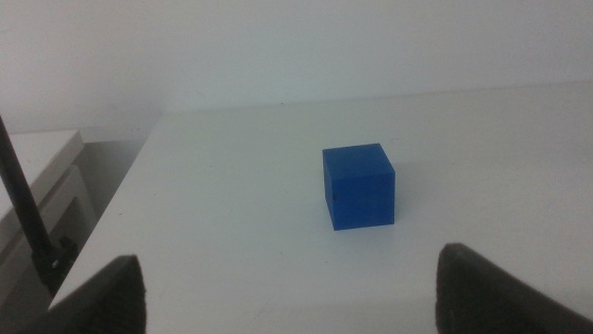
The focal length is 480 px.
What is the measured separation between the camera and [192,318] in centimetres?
33.4

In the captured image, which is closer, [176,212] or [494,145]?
[176,212]

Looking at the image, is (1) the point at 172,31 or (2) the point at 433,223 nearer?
(2) the point at 433,223

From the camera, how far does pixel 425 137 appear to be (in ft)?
1.74

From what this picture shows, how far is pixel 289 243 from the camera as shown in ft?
1.30

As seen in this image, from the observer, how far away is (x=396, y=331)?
30.8 centimetres

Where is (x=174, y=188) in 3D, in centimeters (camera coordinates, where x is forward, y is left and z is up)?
(48.8, 12.4, -2.2)

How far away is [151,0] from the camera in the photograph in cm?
58.4

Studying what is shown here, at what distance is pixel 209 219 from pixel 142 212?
0.07 meters

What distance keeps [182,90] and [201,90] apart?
2.6cm

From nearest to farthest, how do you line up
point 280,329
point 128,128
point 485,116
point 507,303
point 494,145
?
1. point 507,303
2. point 280,329
3. point 494,145
4. point 485,116
5. point 128,128

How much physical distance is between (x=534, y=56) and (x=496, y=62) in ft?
0.14

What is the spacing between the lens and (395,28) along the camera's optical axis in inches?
23.22

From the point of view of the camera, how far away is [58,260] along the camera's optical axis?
0.50m

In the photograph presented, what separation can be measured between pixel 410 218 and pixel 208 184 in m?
0.20

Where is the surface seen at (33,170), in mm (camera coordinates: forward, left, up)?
(550, 303, -4)

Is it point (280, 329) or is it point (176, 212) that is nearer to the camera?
point (280, 329)

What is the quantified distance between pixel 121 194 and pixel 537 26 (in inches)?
20.23

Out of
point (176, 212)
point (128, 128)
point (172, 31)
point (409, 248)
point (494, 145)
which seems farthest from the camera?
point (128, 128)

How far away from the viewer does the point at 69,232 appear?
63.8 cm

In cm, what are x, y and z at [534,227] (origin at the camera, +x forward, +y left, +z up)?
(38.2, -18.5, -4.7)

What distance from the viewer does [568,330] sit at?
0.08 metres

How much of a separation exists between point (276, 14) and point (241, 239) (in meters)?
0.31
